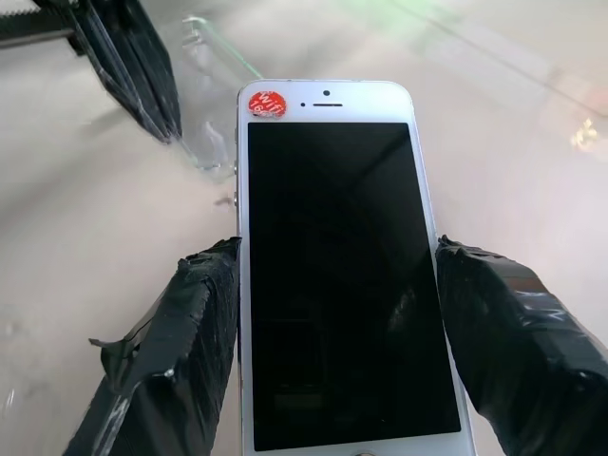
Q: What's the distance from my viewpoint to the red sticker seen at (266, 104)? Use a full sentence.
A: The z-distance from the camera to the red sticker seen at (266, 104) is 119 mm.
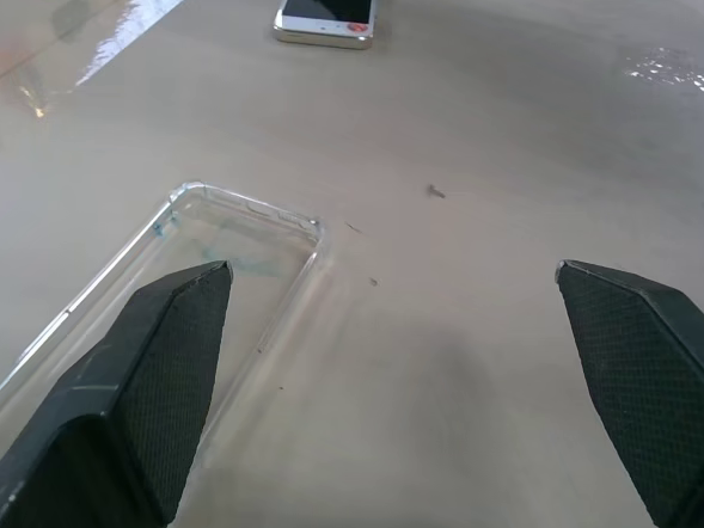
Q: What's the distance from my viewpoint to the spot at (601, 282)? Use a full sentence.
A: The z-distance from the camera to the spot at (601, 282) is 84 mm.
